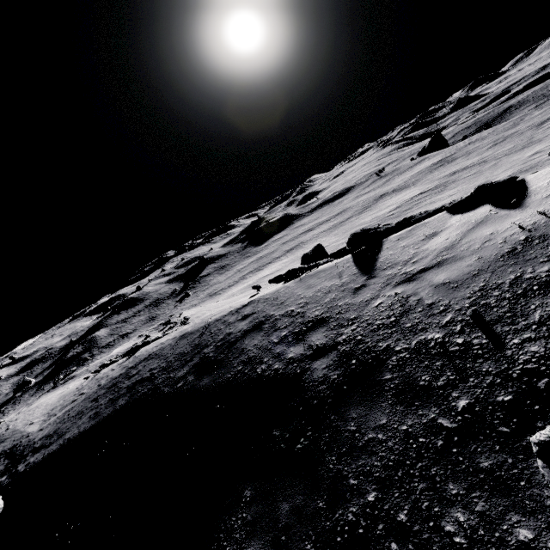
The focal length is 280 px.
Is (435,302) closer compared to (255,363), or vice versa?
(435,302)

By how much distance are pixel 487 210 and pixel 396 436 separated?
522cm

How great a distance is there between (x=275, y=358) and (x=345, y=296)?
218 centimetres

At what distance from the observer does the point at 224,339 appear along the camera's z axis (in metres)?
8.45

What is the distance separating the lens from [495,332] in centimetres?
329

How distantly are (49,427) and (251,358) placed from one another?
13149mm

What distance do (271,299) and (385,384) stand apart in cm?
556

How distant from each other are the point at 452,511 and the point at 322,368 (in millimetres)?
2588

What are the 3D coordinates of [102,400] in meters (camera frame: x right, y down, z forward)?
(-6.95, 5.08, 11.09)

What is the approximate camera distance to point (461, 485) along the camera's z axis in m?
2.42

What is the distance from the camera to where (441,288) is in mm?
4453

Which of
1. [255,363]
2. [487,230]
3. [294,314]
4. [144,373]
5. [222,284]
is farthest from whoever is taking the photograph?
[222,284]

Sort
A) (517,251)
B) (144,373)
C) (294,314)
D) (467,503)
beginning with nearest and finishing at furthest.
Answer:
(467,503)
(517,251)
(294,314)
(144,373)

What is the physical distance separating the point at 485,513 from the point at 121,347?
4164cm

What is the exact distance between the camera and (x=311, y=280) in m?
8.48

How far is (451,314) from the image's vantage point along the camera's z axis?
12.8ft

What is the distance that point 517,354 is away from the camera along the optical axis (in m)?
2.93

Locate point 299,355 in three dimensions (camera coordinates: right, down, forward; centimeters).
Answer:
(49, 162, 555)

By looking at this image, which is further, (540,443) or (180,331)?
(180,331)

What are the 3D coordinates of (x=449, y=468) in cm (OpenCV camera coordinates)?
(163, 181, 256)

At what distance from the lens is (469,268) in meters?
4.39

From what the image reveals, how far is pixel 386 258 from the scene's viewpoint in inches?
277

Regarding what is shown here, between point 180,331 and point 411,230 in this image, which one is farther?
point 180,331
